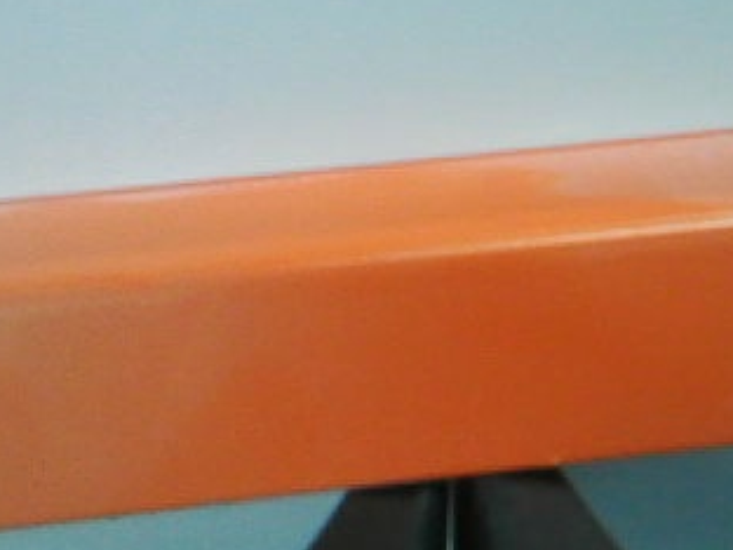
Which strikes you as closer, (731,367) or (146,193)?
(731,367)

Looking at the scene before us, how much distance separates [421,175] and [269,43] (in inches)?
0.79

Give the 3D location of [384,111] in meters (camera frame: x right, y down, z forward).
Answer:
(0.002, -0.017, 0.117)

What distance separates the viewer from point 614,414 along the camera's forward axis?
0.326 feet

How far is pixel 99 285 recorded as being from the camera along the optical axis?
99mm

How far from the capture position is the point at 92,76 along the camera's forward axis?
11.6cm

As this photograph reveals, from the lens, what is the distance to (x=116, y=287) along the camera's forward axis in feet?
0.32

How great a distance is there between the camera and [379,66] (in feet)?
0.38

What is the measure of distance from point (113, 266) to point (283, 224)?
15mm

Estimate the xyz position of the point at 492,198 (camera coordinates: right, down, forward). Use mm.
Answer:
(12, -7, 107)

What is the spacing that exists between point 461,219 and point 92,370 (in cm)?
3.4

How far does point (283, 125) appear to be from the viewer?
118 millimetres

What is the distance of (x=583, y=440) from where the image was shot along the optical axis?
0.10m

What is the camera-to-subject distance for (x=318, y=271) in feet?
0.32

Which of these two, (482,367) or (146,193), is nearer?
(482,367)

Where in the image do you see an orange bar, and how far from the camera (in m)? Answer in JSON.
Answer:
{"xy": [480, 360], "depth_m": 0.098}
